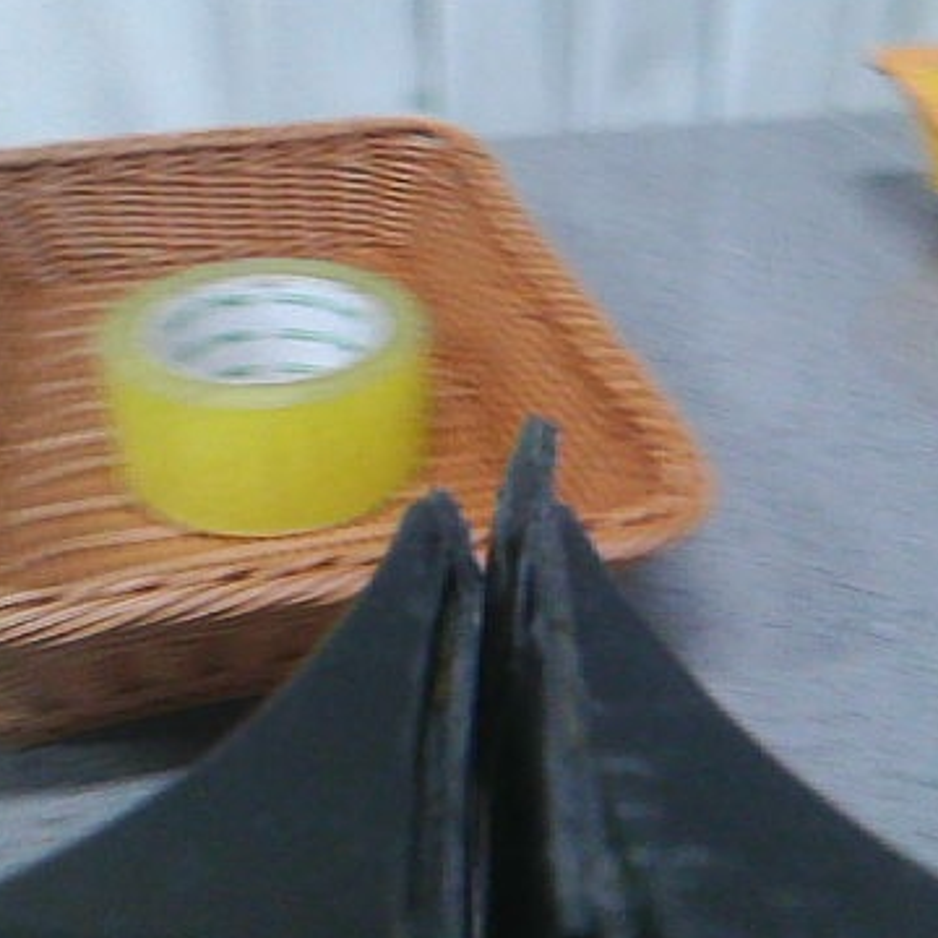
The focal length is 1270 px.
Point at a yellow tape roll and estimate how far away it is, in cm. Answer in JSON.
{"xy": [300, 433], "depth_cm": 40.1}
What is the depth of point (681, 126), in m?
0.855
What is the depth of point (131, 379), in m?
0.408
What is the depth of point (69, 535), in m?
0.430
